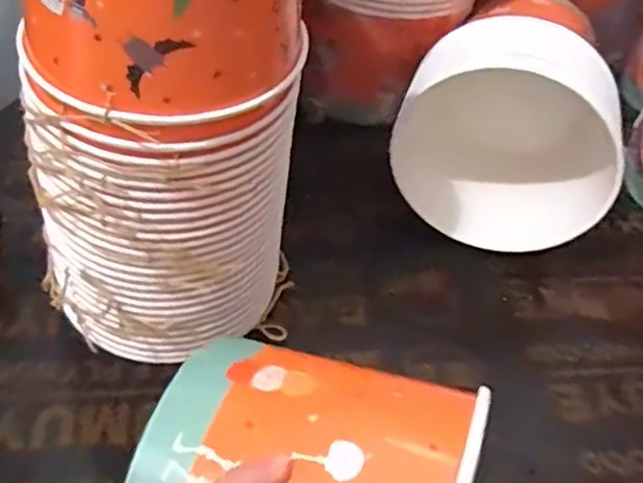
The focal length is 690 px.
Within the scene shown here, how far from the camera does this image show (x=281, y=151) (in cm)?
42.6

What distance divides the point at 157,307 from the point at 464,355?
230 millimetres

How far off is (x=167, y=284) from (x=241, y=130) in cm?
11.9

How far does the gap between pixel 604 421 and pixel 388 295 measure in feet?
0.543

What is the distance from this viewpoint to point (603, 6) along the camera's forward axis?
0.714 m

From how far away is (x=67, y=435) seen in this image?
434 mm

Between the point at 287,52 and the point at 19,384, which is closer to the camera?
the point at 287,52

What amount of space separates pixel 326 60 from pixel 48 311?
0.334 m

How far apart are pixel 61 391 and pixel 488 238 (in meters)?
0.354

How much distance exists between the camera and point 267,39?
0.334 m

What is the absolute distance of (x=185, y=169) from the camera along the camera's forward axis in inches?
13.96

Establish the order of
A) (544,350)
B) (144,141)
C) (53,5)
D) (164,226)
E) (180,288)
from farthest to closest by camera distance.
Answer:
(544,350)
(180,288)
(164,226)
(144,141)
(53,5)

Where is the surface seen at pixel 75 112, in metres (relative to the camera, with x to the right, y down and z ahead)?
(-0.127, -0.066, 0.335)

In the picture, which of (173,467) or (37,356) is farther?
(37,356)

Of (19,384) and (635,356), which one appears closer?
(19,384)

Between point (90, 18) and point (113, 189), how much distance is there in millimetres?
98

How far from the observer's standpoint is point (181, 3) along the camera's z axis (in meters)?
0.290

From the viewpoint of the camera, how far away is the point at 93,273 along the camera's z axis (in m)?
0.421

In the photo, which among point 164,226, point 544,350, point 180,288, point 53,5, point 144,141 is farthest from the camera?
point 544,350

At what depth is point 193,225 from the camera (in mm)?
386

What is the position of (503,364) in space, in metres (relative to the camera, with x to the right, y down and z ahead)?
(0.127, 0.085, 0.529)

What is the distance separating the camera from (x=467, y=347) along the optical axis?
537 millimetres

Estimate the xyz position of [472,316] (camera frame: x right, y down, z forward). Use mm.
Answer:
(112, 54, 556)
